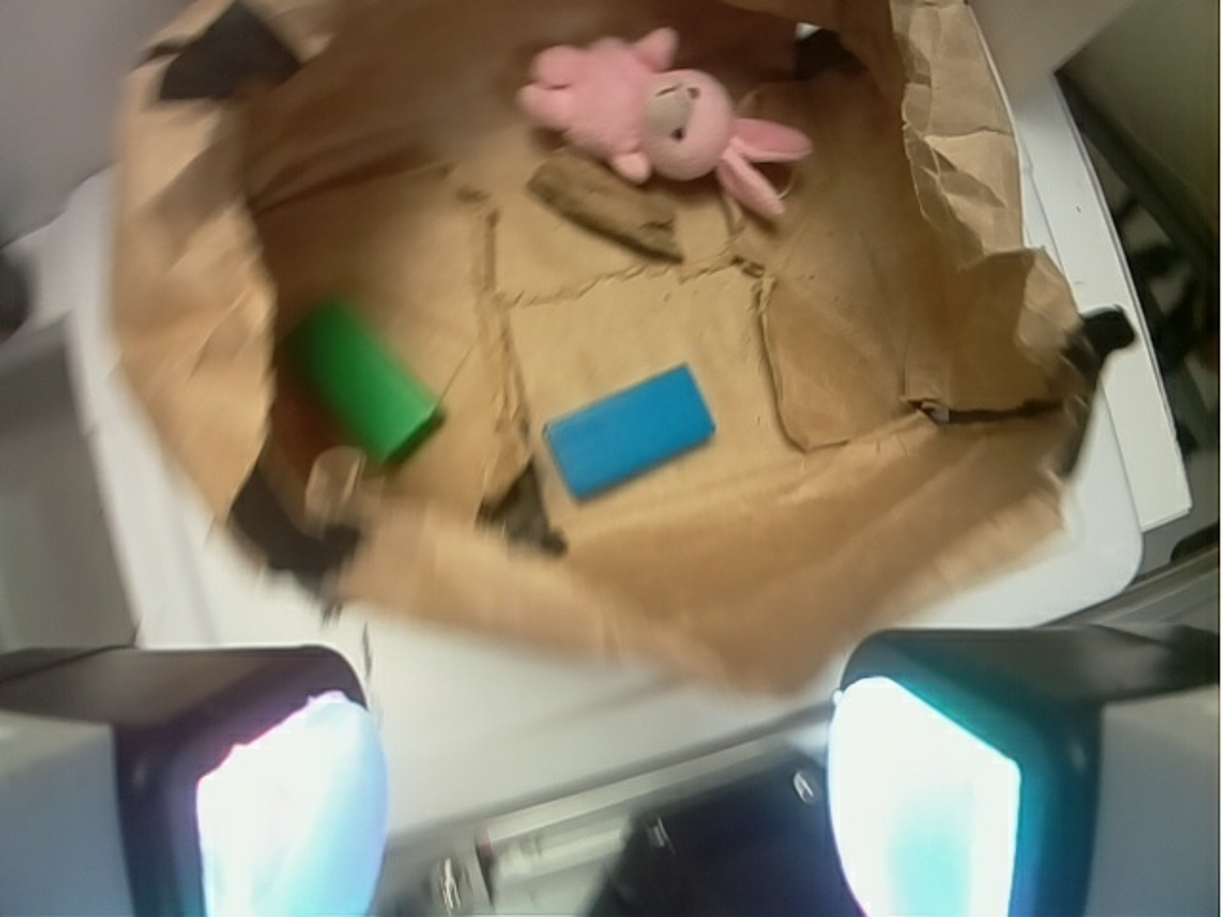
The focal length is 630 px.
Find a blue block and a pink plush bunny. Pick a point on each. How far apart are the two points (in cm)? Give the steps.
Blue block: at (604, 444), depth ≈ 24.3 cm
Pink plush bunny: at (642, 115), depth ≈ 22.7 cm
Gap across the image ≈ 12.2 cm
Depth gap = 24.3 - 22.7 = 1.6 cm
Total distance = sqrt(gap across the image^2 + depth gap^2) = sqrt(12.2^2 + 1.6^2) = 12.3 cm
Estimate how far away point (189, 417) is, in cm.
13.9
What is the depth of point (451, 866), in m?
0.245
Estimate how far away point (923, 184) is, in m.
0.172
